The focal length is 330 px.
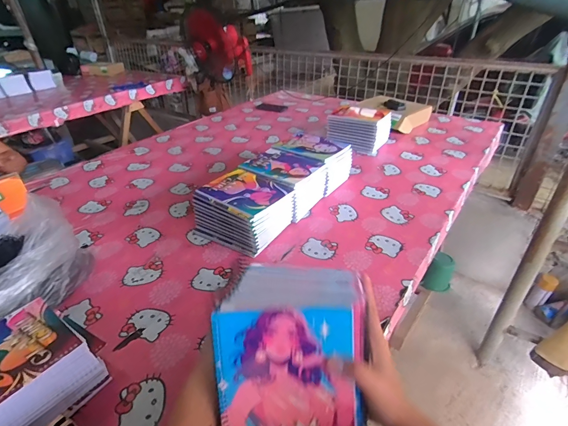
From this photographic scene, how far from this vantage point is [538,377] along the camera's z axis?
5.038 feet

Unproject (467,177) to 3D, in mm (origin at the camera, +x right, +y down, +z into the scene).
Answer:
(605, -118, 1095)

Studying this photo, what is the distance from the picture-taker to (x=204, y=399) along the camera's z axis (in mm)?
368

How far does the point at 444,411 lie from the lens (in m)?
1.368

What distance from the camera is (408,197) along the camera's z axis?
0.981 meters

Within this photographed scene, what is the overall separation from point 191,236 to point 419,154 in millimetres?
892

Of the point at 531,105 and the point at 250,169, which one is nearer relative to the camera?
the point at 250,169

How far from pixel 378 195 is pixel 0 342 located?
90.6cm

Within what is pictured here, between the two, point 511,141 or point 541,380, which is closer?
point 541,380

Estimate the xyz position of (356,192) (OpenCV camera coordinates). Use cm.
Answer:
(22.2, -6.3, 102.3)

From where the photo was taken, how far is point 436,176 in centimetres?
110.3

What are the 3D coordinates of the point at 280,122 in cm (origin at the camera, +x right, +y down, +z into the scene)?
(-2.0, -44.6, 162.1)

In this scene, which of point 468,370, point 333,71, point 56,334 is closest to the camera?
point 56,334

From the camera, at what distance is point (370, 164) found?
1.194 m

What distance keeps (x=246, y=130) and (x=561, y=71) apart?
4.505 ft

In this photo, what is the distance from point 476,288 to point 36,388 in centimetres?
207.8

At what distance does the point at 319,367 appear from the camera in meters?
0.355

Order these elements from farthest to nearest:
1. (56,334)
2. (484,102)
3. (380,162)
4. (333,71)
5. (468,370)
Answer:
1. (333,71)
2. (484,102)
3. (468,370)
4. (380,162)
5. (56,334)

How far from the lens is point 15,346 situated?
17.92 inches

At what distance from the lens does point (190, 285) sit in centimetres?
70.5

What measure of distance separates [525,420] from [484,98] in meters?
1.451

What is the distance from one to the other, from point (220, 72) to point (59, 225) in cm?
193.3
